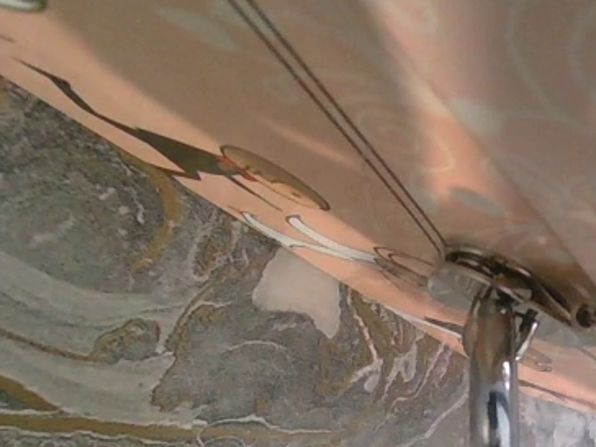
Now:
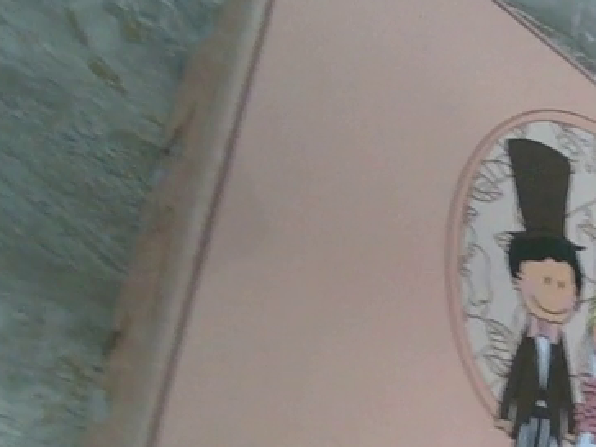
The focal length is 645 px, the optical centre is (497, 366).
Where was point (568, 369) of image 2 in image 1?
out of view
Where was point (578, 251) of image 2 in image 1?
out of view
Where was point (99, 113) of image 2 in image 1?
out of view
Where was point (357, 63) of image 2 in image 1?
out of view
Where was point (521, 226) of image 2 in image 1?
out of view
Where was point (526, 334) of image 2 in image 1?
out of view
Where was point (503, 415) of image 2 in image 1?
out of view
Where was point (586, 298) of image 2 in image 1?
out of view
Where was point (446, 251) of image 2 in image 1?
out of view
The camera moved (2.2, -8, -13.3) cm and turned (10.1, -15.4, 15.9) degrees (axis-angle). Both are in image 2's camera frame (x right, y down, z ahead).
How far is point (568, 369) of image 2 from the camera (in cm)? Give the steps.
In image 1: out of view, so can't triangulate
Depth ≈ 19.9 cm
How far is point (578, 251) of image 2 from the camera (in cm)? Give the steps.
In image 1: out of view, so can't triangulate
Depth ≈ 20.6 cm
